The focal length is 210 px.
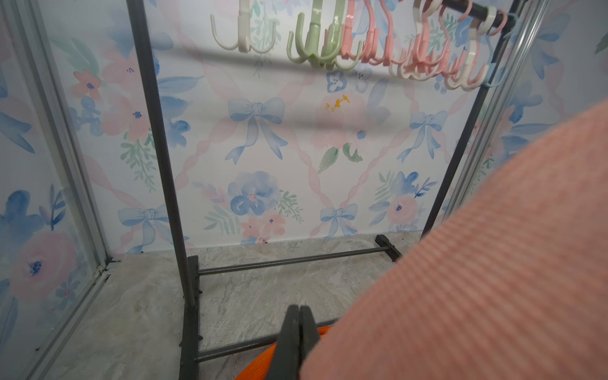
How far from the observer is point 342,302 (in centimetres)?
50.4

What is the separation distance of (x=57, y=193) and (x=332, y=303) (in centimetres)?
63.1

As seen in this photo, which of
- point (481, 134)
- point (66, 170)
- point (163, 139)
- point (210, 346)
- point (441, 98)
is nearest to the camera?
point (163, 139)

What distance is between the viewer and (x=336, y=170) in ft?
2.219

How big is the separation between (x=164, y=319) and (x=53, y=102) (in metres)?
0.447

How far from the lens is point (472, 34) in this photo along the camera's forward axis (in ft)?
1.277

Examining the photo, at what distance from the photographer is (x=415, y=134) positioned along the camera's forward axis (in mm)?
708

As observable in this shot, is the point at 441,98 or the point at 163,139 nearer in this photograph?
the point at 163,139

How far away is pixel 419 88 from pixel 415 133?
130 millimetres

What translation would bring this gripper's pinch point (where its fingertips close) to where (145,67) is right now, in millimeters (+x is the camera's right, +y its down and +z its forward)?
(-192, -198, 170)

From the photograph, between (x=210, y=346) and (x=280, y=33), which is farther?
(x=280, y=33)

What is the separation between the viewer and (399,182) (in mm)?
766

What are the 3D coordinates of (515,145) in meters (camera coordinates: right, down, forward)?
(0.703, -0.148, 0.692)

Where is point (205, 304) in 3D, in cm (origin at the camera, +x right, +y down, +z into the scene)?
(-20.2, 22.4, 45.8)

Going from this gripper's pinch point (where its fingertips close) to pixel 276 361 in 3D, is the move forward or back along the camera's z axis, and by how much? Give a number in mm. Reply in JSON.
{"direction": "back", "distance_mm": 31}

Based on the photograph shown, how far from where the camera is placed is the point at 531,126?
2.141 ft

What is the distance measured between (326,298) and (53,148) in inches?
25.30

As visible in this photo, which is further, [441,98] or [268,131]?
[441,98]

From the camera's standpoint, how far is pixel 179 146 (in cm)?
52.2

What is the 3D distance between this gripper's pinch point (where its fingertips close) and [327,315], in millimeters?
430

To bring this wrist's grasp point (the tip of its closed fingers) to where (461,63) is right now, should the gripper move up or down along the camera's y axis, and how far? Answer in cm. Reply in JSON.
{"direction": "up", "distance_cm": 27.4}

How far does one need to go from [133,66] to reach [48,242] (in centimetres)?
37.1

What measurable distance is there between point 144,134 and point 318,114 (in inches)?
16.92

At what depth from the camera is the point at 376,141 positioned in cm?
67.6

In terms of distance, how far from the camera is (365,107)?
2.047 ft

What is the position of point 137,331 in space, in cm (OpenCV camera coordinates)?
(-30.2, 24.0, 39.5)

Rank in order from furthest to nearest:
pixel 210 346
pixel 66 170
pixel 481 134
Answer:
pixel 481 134, pixel 66 170, pixel 210 346
